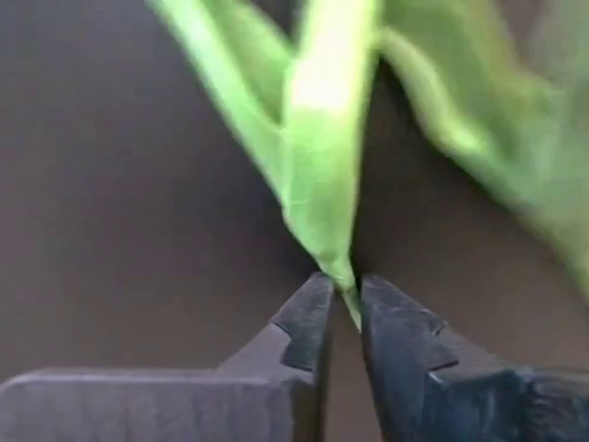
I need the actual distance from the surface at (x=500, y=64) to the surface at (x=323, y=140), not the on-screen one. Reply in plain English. approx 46 millimeters
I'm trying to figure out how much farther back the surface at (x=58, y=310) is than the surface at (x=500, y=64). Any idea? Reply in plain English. Close to 22 millimeters.
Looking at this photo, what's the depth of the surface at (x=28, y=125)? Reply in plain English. About 94 millimeters from the camera.
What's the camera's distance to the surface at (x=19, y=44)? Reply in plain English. 88 millimeters, roughly.
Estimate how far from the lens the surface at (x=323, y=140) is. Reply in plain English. Estimated at 92 millimeters.
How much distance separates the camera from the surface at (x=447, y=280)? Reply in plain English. About 117 millimeters.
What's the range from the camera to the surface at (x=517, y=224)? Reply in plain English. It's roughly 111 millimeters from the lens.
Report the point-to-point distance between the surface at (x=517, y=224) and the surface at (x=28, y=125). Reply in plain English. I get 129 millimeters.
